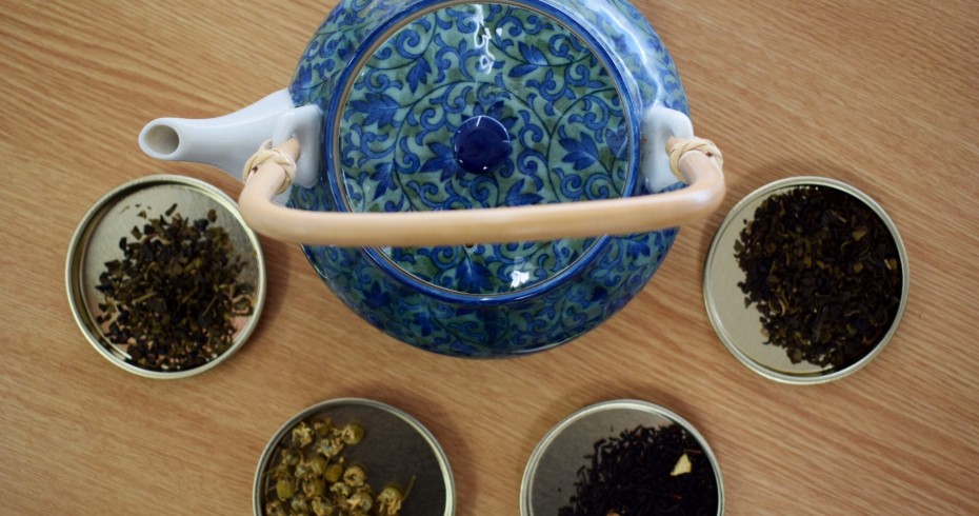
gripper aperture needed for the lid knob at x=481, y=144? Give it in cm. Number only.
Answer: 1.5
distance from the teapot spout at x=236, y=136 to the lid knob at x=481, y=144? Give it in cm. Number only.
Answer: 6.8
Find the true width of the round metal tin at x=747, y=317. Give it in cm. Number only.
Answer: 7.7
What is the distance between the camera and the lid knob at x=481, y=144? Give it in cm. Number only.
Answer: 24.8
Which is closer to the camera if you compare the round metal tin at x=747, y=317 and the teapot spout?
Answer: teapot spout
Camera-to-tin of green tea at x=806, y=281 range? Give it in cm. Number only.
Answer: 36.4
The tin of green tea at x=806, y=281 width? Give it in cm. Number only.
Answer: 7.8
